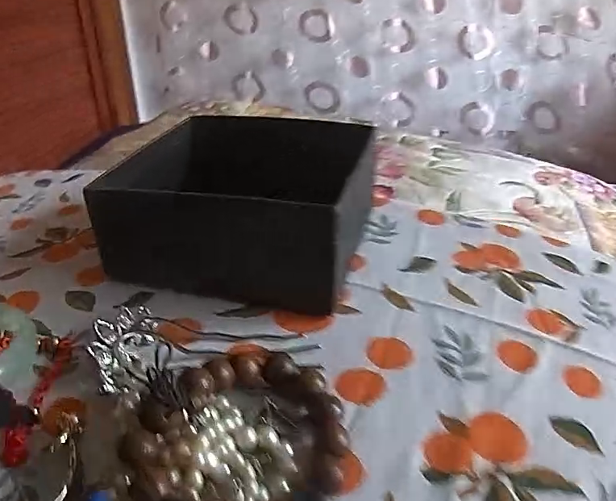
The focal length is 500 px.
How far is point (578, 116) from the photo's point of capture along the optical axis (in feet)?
5.88

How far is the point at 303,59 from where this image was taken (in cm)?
204.0

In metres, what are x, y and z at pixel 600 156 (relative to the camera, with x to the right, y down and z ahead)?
(1.247, -0.473, 1.832)

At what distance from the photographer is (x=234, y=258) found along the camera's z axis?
225mm

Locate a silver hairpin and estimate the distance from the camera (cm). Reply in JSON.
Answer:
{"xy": [123, 342], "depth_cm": 20.1}

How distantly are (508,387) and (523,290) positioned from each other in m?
0.08

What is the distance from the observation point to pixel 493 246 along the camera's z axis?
29.6 cm

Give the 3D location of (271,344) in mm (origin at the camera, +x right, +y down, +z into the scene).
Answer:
(-16, 41, 215)

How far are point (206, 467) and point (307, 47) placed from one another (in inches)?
82.50

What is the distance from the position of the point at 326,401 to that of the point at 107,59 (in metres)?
1.40

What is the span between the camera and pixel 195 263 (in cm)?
23.3

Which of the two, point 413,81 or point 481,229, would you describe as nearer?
point 481,229

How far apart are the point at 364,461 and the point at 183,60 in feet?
7.52

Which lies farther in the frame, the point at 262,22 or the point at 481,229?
the point at 262,22

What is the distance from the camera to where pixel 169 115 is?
4.644 ft

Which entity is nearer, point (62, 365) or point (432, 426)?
point (432, 426)

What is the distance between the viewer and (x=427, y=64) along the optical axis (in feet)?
6.27

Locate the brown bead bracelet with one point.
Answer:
(244,390)

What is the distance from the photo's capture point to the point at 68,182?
39.1 centimetres
